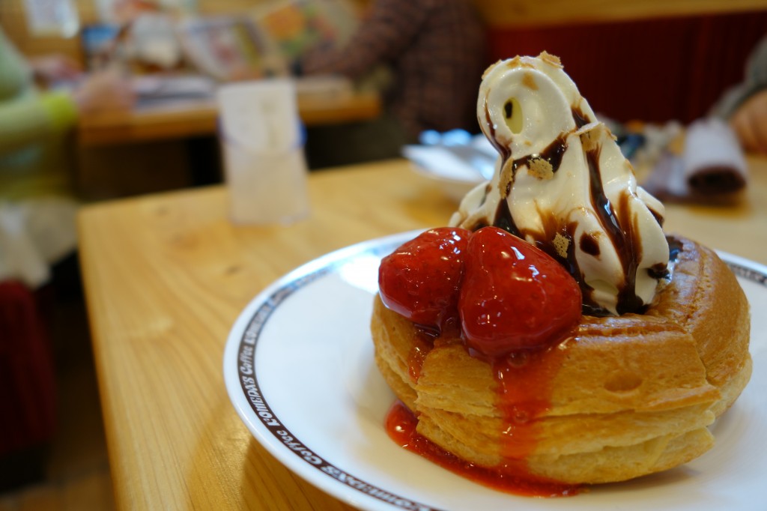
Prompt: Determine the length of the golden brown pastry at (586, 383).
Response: Around 0.101 meters

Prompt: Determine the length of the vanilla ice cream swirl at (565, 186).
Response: Around 0.098 meters

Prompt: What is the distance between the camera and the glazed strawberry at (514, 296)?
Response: Around 0.248 meters

